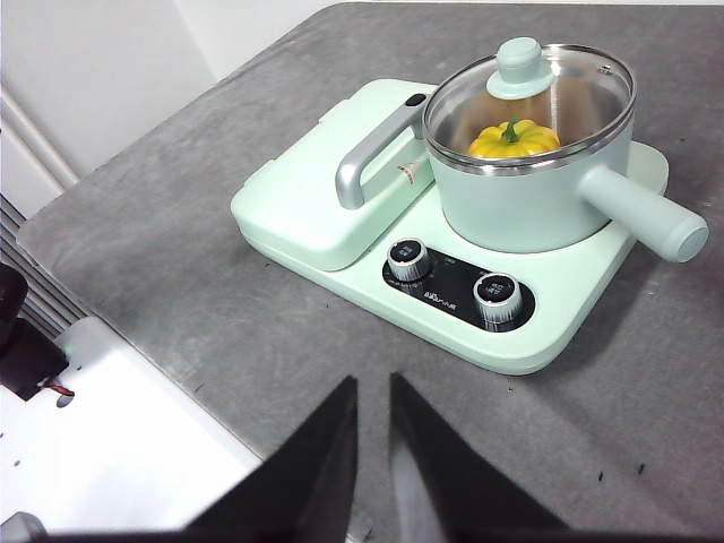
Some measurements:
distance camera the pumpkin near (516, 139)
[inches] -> 16.7
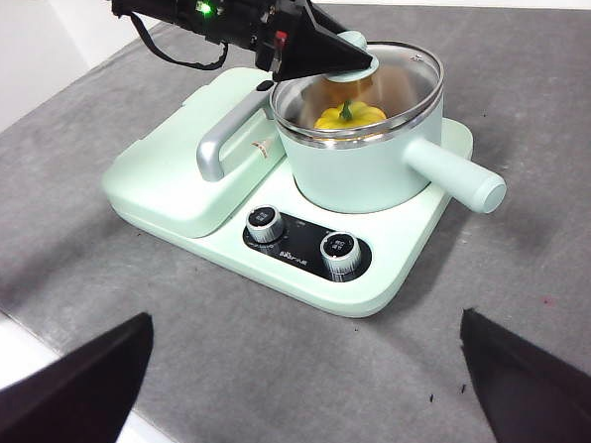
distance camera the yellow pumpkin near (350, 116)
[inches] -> 17.4
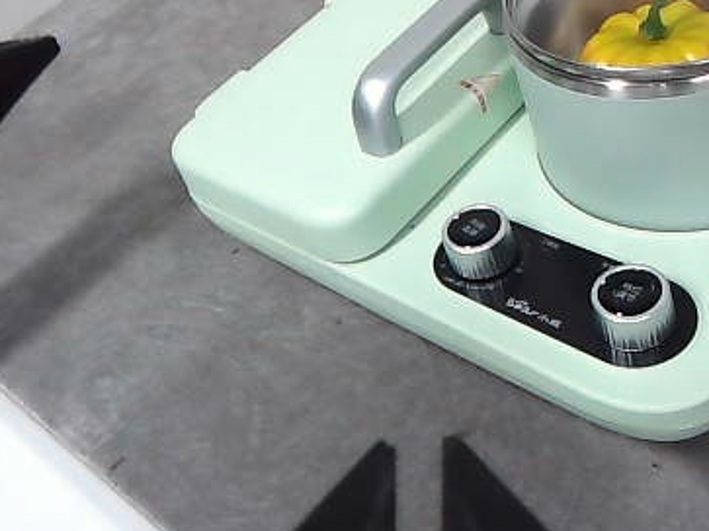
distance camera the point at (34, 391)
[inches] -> 21.8
